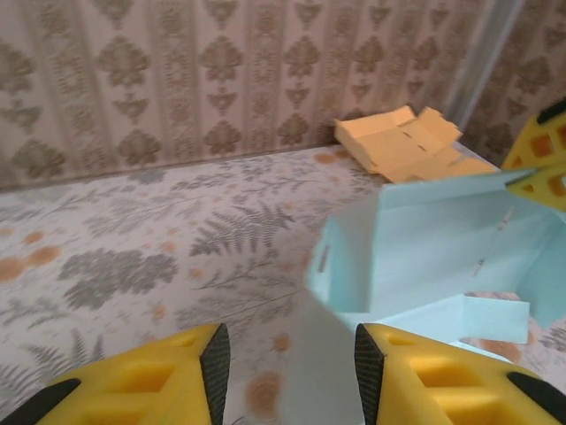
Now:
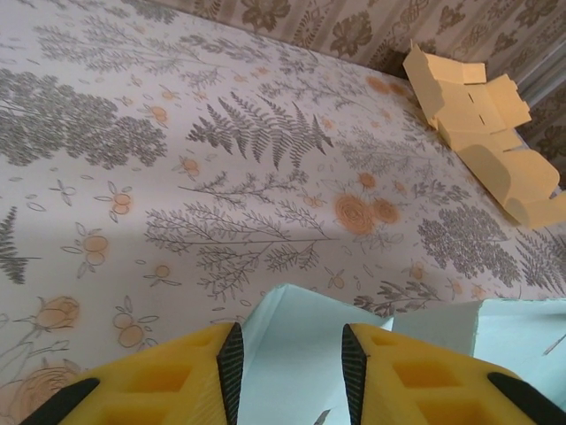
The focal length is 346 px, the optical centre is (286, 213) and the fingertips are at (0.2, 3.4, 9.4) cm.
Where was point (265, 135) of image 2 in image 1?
[242, 232]
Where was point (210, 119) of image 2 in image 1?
[202, 236]
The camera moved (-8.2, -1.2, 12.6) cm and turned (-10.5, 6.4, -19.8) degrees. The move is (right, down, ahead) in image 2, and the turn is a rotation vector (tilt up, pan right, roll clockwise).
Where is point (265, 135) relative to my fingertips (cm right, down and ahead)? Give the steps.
Same point in image 1: (242, 232)
Lens distortion: small
With the camera's turn undone = (242, 232) rotated by (10.5, -6.4, 19.8) degrees = (209, 146)
Parallax in x = 209 - 265 = -56 px
Pixels from centre = 209 - 286 = -77 px
Depth = (focal length · move right - pixels from centre · move ahead) / parallax = (346 · (-8.2) - (-77) · 12.6) / (-56) = (-2837.2 - (-970.2)) / (-56) = -1867 / (-56) = 33.3 cm
Right of the camera = (x - centre x) · depth / focal length = (265 - 286) · 33.3 / 346 = -2.0 cm
Down from the camera = (y - centre y) · depth / focal length = (135 - 213) · 33.3 / 346 = -7.5 cm
From the fingertips = (right, down, depth) - fingertips = (-2.0, -7.5, 33.3) - (0.2, 3.4, 9.4) = (-2.2, -10.9, 23.9) cm
Between the fingers? no
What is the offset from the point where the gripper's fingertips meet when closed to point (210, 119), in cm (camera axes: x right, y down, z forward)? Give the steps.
Same point in image 1: (202, 236)
Lens distortion: small
With the camera's turn undone = (202, 236) rotated by (10.5, -6.4, 19.8) degrees = (167, 135)
Parallax in x = 167 - 210 = -43 px
Pixels from centre = 167 - 286 = -119 px
Depth = (focal length · move right - pixels from centre · move ahead) / parallax = (346 · (-8.2) - (-119) · 12.6) / (-43) = (-2837.2 - (-1499.4)) / (-43) = -1337.8 / (-43) = 31.1 cm
Right of the camera = (x - centre x) · depth / focal length = (210 - 286) · 31.1 / 346 = -6.8 cm
Down from the camera = (y - centre y) · depth / focal length = (119 - 213) · 31.1 / 346 = -8.4 cm
From the fingertips = (right, down, depth) - fingertips = (-6.8, -8.4, 31.1) - (0.2, 3.4, 9.4) = (-7.0, -11.8, 21.7) cm
Between the fingers? no
